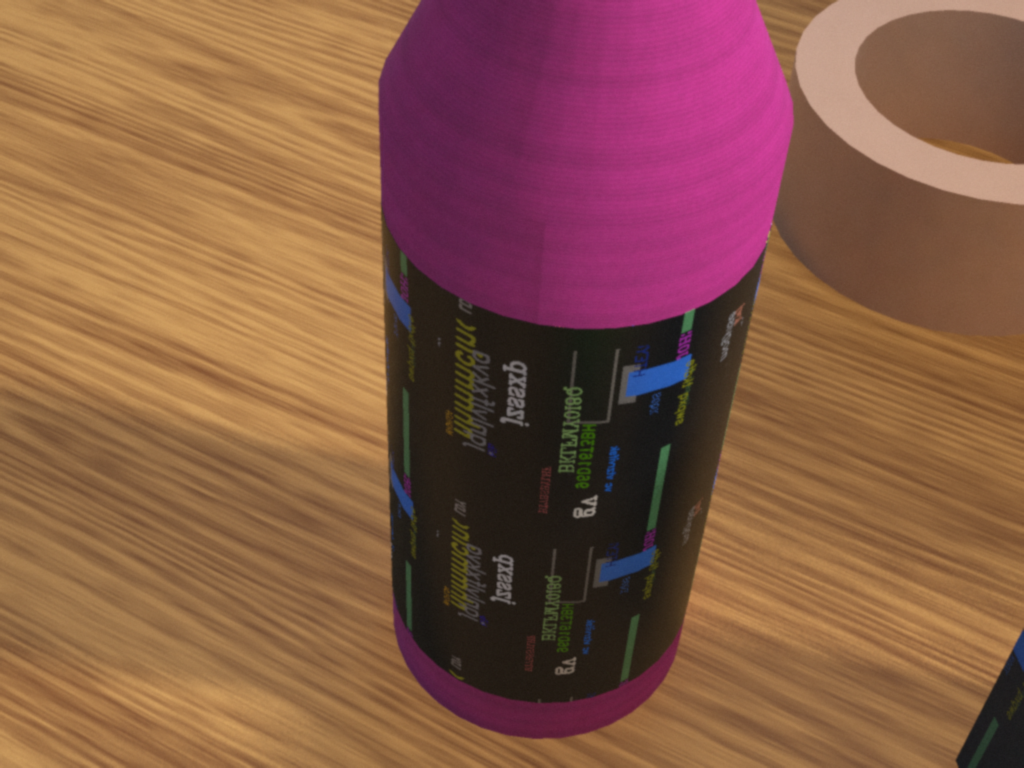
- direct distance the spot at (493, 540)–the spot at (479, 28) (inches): 4.0
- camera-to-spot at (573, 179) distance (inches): 8.4
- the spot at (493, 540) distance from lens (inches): 10.8
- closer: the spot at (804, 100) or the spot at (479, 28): spot at (479, 28)
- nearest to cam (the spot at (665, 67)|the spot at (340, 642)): spot at (665, 67)
